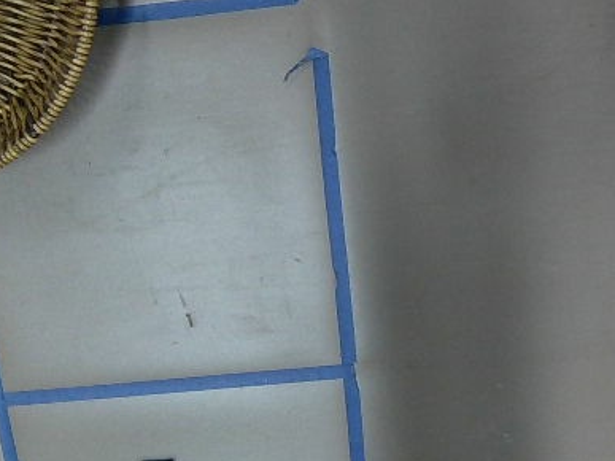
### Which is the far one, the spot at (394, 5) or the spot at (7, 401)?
spot at (7, 401)

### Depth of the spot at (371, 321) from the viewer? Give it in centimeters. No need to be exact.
47

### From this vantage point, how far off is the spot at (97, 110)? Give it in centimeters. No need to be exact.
45

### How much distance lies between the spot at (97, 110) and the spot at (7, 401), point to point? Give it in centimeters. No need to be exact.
21

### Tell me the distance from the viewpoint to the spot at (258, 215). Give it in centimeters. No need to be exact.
46

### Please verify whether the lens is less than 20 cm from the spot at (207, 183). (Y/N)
N

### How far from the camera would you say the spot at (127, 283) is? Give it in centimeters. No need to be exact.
48

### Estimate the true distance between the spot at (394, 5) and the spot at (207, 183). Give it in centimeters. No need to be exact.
16

